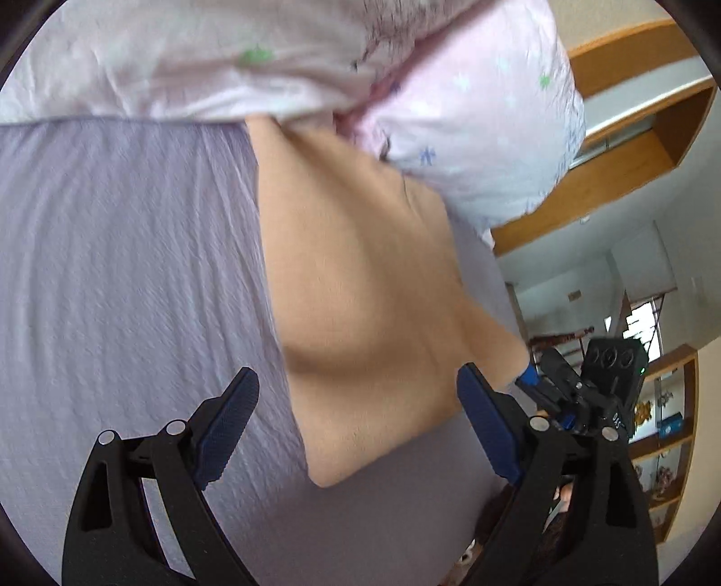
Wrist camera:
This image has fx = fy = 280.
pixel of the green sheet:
Not in view
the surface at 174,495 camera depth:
3 centimetres
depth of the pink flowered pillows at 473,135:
28 centimetres
